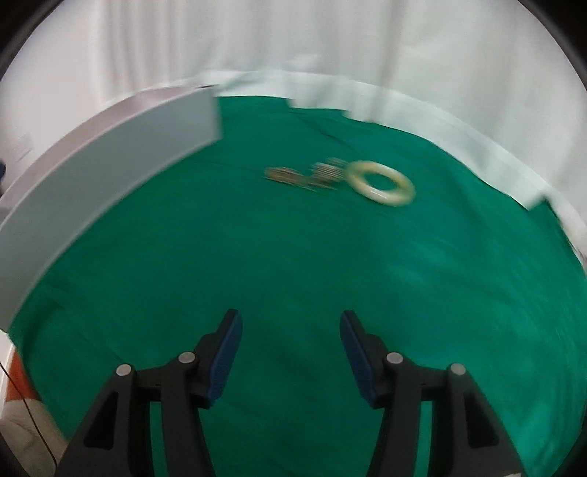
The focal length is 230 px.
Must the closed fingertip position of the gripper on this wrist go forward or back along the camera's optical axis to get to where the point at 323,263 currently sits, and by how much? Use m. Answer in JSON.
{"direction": "forward", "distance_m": 0.043}

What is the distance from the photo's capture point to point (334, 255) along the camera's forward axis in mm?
177

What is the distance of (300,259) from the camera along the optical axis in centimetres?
17.4

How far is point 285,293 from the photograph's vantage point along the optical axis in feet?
0.507

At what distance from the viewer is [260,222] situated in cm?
20.1

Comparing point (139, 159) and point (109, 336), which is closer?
point (109, 336)

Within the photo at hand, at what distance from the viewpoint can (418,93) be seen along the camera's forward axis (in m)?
0.307

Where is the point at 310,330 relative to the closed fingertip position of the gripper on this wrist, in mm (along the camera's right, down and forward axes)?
(10, 14, 9)

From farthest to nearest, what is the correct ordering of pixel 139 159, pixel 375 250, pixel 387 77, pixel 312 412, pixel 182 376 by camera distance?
pixel 387 77 → pixel 139 159 → pixel 375 250 → pixel 312 412 → pixel 182 376

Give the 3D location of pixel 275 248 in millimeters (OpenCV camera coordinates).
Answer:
(-14, -2, 181)

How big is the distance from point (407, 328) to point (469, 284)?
8.8cm

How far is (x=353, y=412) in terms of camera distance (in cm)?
10.4

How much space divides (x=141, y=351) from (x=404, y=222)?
0.256m

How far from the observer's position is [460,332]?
132 mm

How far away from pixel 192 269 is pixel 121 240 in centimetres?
9.1

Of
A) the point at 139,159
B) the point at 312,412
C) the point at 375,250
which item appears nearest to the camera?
the point at 312,412

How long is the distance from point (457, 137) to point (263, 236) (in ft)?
1.437

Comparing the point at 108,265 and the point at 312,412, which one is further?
the point at 108,265

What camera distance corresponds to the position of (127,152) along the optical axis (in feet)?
0.653

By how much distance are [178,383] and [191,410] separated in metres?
0.012

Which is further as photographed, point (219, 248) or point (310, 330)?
point (219, 248)

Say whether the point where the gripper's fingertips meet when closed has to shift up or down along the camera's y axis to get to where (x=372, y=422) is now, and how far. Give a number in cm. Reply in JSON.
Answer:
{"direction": "down", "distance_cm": 6.5}

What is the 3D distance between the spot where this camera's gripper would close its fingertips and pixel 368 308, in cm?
5.5

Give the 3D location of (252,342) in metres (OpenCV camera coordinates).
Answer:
(-0.025, 0.057, 0.131)

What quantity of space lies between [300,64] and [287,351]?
1.693ft

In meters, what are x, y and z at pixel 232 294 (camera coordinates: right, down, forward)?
(-0.043, 0.030, 0.153)

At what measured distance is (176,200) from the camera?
21.4 cm
